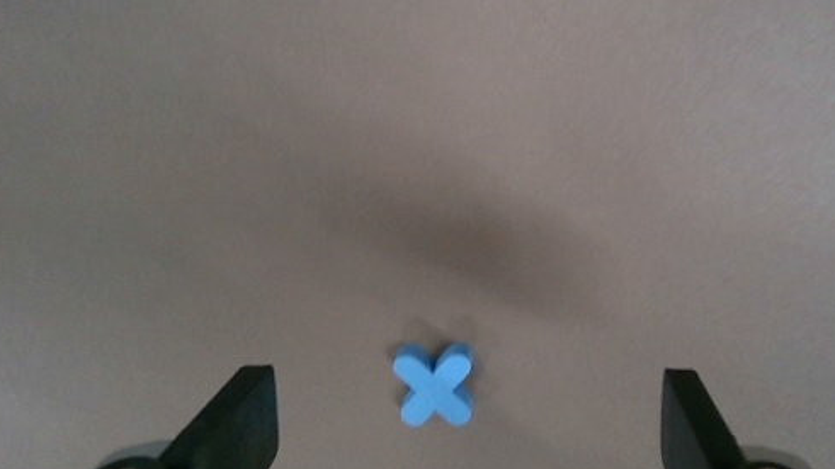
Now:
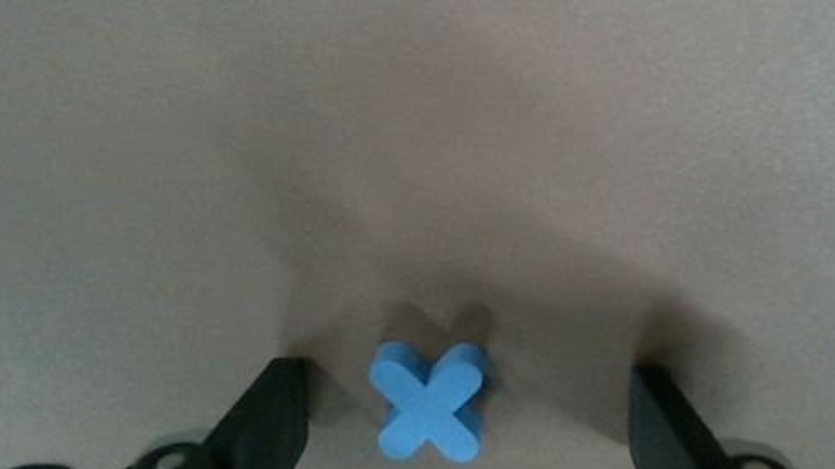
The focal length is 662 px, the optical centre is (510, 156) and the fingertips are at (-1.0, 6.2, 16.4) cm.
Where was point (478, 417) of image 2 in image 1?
[470, 393]
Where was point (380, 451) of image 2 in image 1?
[401, 421]
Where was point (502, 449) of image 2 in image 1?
[490, 414]
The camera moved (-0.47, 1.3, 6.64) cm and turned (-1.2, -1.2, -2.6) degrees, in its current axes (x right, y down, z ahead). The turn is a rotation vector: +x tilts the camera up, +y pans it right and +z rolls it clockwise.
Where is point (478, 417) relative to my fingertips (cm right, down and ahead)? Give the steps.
Same point in image 1: (470, 393)
Lens distortion: small
With the camera's turn undone = (470, 393) rotated by (1.2, 1.2, 2.6) degrees = (474, 375)
Disparity in y = 375 - 417 = -42 px
Pixels from centre = 375 - 156 = 219 px
Depth = (focal length × move down - pixels from centre × move ahead) / disparity = (662 × 1.3 - 219 × 6.64) / (-42) = (860.6 - 1454.16) / (-42) = -593.56 / (-42) = 14.1 cm
Right of the camera = (x - centre x) × depth / focal length = (478 - 510) × 14.1 / 662 = -0.7 cm
Down from the camera = (y - centre y) × depth / focal length = (417 - 156) × 14.1 / 662 = 5.6 cm
Offset = (right, down, depth) - fingertips = (-0.7, 5.6, 14.1) - (-1.0, 6.2, 16.4) = (0.3, -0.6, -2.3) cm
Between the fingers? yes
